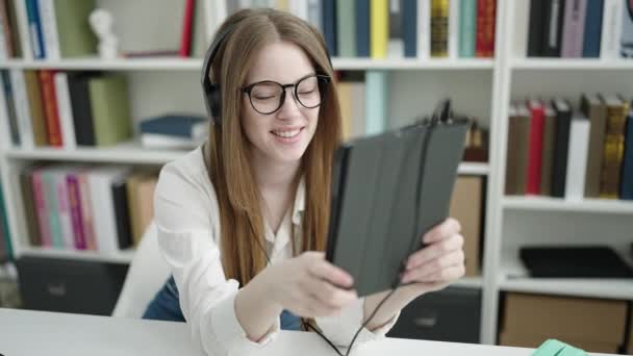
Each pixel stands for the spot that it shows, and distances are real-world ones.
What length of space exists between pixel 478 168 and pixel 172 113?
3.79ft

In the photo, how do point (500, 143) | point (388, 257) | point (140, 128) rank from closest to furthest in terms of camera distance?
point (388, 257) → point (500, 143) → point (140, 128)

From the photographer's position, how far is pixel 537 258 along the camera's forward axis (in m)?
2.02

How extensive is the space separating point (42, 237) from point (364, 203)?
204 cm

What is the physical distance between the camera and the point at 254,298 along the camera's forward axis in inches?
31.7

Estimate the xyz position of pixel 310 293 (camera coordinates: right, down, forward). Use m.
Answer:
(-0.01, 0.14, 0.72)

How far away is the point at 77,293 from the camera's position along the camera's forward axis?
2.26 metres

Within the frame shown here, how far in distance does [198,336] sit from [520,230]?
155 cm

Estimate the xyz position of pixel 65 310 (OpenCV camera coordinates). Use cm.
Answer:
(-95, 50, 231)

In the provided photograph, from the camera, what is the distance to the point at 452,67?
179 centimetres

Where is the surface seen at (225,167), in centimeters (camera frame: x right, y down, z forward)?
(-16, -2, 109)

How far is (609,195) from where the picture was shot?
1.85 metres

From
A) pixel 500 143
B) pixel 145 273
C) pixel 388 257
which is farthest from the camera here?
pixel 500 143

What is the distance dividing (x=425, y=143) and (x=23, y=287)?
83.6 inches

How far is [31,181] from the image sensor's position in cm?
230

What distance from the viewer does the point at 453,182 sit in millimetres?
747

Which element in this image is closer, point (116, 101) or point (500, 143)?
point (500, 143)

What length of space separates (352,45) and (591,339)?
119 cm

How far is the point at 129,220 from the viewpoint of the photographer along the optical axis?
2.28m

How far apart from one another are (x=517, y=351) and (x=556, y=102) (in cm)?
123

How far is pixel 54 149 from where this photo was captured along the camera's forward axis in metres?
2.25

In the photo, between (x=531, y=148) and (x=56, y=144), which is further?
(x=56, y=144)
